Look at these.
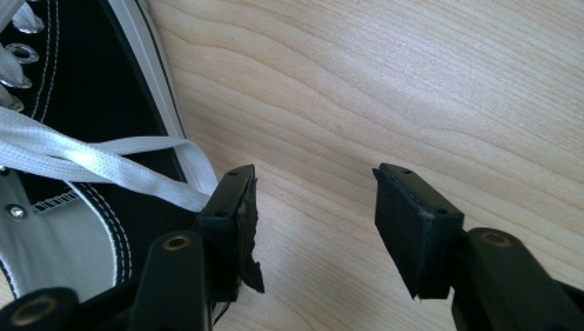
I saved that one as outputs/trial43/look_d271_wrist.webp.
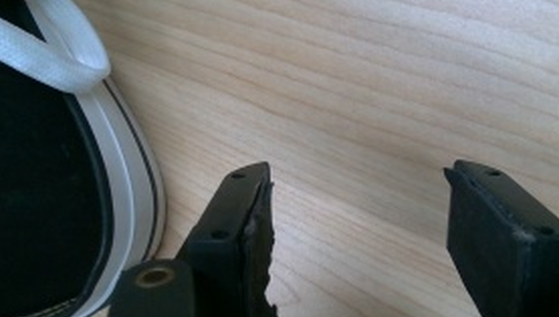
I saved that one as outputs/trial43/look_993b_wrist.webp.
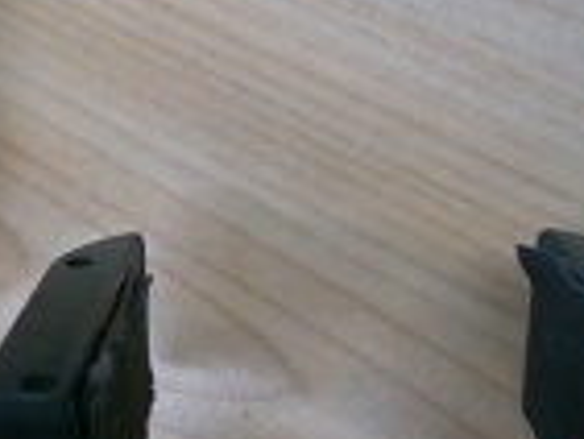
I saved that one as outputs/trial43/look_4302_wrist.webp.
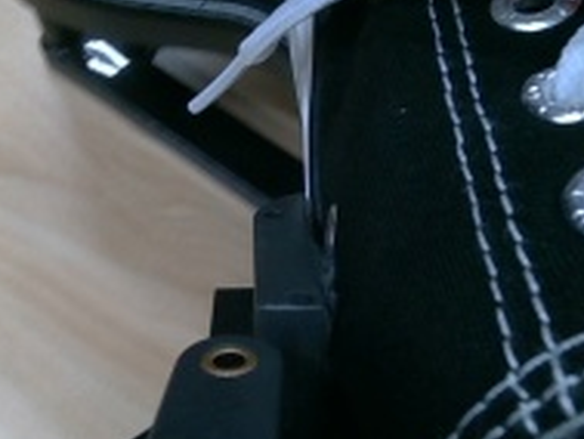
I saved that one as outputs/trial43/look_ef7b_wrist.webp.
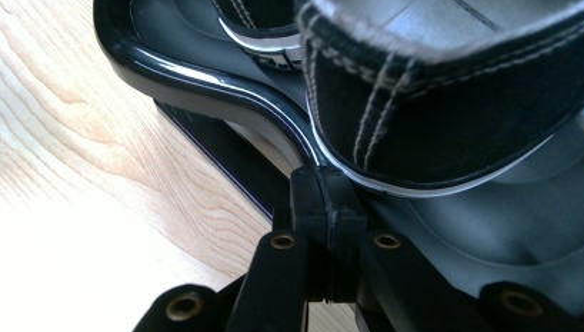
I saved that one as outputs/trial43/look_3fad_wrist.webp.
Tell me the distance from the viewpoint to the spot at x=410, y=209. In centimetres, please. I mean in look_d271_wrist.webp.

7.5 cm.

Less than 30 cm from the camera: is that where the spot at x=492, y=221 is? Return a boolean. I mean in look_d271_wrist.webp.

True

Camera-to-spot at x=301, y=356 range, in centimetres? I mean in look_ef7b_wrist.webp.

8.4 cm.

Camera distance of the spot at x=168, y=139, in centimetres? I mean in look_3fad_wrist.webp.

24.4 cm.

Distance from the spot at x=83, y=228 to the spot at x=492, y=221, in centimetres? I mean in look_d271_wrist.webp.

20.2 cm.

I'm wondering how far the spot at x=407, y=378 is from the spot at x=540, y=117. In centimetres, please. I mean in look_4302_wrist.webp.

3.7 cm.

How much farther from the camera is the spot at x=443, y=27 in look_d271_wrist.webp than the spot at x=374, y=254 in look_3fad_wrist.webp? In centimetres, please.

8.2 cm.

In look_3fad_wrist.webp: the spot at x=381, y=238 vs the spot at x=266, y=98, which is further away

The spot at x=266, y=98.

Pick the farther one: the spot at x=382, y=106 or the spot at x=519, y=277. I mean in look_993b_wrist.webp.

The spot at x=382, y=106.

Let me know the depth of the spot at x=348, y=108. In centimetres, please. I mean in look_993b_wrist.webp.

14.1 cm.

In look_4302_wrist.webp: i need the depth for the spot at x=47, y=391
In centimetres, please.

6.7 cm.

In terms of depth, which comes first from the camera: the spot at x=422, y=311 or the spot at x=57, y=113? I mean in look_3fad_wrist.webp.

The spot at x=422, y=311.

